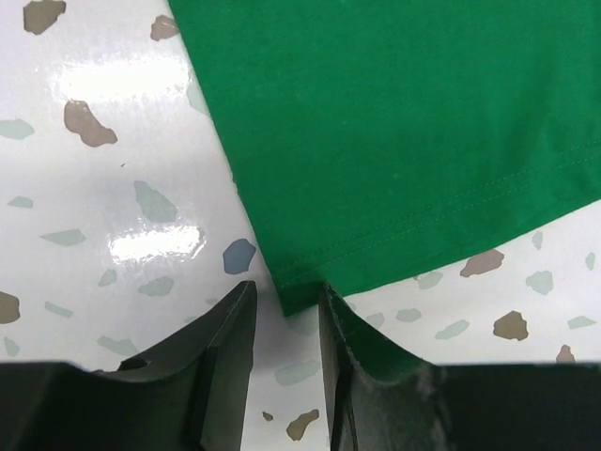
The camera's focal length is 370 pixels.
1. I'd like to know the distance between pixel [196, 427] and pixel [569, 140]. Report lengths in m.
0.173 m
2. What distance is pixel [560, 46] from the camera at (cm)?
14.0 cm
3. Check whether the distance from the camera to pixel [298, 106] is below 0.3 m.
yep
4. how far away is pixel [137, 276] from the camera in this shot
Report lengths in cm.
14.3 cm
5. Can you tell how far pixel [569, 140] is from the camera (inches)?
6.0 in
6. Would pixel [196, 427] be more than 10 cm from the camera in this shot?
nope
